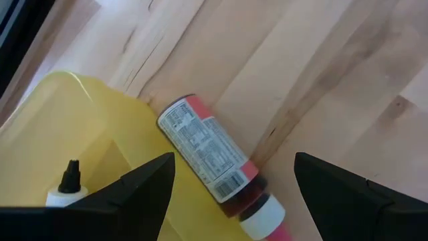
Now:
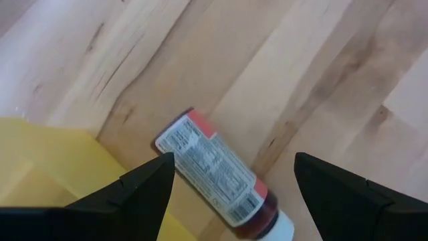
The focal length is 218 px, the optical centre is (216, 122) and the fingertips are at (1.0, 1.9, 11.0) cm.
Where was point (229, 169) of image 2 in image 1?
[217, 148]
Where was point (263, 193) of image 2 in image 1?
[250, 174]
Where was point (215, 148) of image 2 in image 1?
[206, 129]
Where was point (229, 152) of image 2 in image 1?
[220, 134]
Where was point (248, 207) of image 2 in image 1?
[232, 185]
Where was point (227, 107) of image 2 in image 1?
[231, 97]
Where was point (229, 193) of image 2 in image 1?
[215, 170]
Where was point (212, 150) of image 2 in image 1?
[203, 130]
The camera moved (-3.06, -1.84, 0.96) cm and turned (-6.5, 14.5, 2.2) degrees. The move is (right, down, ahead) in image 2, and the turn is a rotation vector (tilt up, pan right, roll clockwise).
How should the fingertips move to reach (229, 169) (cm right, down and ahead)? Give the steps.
Match in image 1: (217, 148)
Lens distortion: small
Without the rotation = (217, 148) rotated by (6.5, -14.5, -2.2) degrees = (161, 124)
Parallax in x = 161 - 229 = -68 px
Pixels from centre = 161 - 216 = -55 px
Depth = (focal length × move right - pixels from centre × move ahead) / parallax = (218 × (-3.06) - (-55) × 0.96) / (-68) = (-667.08 - (-52.8)) / (-68) = -614.28 / (-68) = 9.0 cm
Right of the camera = (x - centre x) × depth / focal length = (229 - 216) × 9.0 / 218 = 0.5 cm
Down from the camera = (y - centre y) × depth / focal length = (169 - 122) × 9.0 / 218 = 1.9 cm
From the fingertips = (right, down, depth) - fingertips = (0.5, 1.9, 9.0) - (1.0, 1.9, 11.0) = (-0.5, 0.0, -2.0) cm
Between the fingers? yes
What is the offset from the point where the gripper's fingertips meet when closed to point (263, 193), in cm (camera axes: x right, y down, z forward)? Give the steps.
Match in image 1: (250, 174)
Lens distortion: small
Without the rotation = (250, 174) rotated by (6.5, -14.5, -2.2) degrees = (196, 148)
Parallax in x = 196 - 263 = -67 px
Pixels from centre = 196 - 216 = -20 px
Depth = (focal length × move right - pixels from centre × move ahead) / parallax = (218 × (-3.06) - (-20) × 0.96) / (-67) = (-667.08 - (-19.2)) / (-67) = -647.88 / (-67) = 9.7 cm
Right of the camera = (x - centre x) × depth / focal length = (263 - 216) × 9.7 / 218 = 2.1 cm
Down from the camera = (y - centre y) × depth / focal length = (193 - 122) × 9.7 / 218 = 3.2 cm
From the fingertips = (right, down, depth) - fingertips = (2.1, 3.2, 9.7) - (1.0, 1.9, 11.0) = (1.1, 1.3, -1.3) cm
Between the fingers? yes
